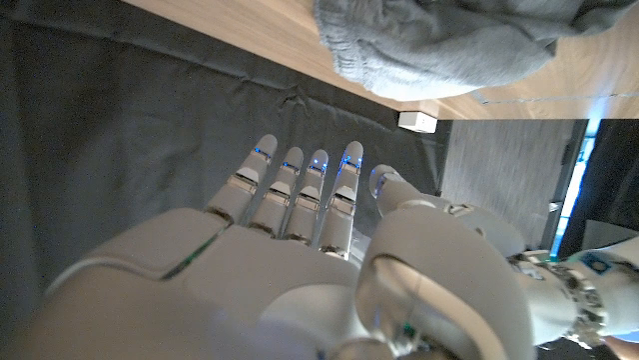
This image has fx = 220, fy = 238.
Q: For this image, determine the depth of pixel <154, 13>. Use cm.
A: 34.2 cm
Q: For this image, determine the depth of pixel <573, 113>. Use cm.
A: 51.4 cm
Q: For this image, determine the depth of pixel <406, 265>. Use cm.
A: 5.1 cm
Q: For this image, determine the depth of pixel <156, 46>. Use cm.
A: 35.1 cm
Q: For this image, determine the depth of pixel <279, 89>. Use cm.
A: 49.6 cm
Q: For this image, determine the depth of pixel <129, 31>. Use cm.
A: 32.9 cm
